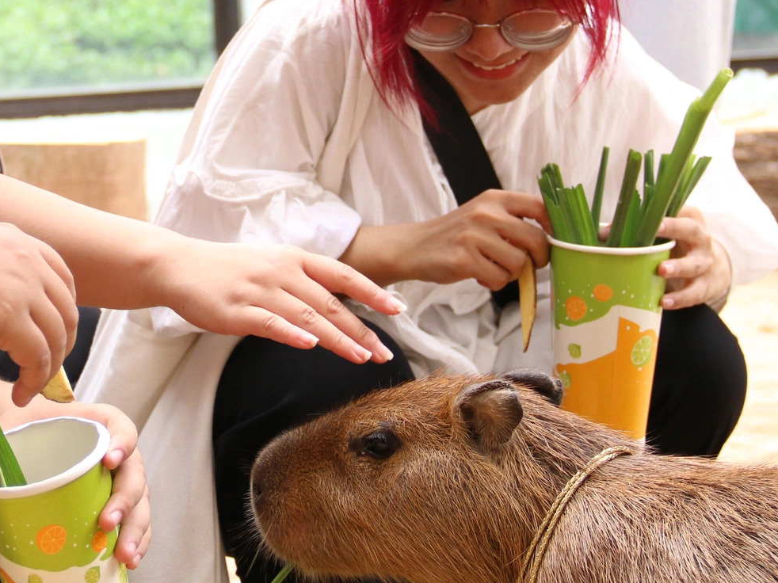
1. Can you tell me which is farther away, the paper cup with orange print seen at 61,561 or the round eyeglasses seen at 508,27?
round eyeglasses
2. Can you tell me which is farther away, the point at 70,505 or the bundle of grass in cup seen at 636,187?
bundle of grass in cup seen at 636,187
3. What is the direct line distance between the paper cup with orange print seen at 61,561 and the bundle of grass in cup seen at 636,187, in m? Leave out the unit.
0.57
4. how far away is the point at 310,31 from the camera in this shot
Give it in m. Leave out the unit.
1.47
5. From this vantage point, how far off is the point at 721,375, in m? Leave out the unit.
1.40
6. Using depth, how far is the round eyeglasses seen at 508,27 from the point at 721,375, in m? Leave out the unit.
0.32
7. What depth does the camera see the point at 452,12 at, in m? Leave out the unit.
1.38
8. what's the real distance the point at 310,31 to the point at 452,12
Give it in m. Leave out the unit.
0.14
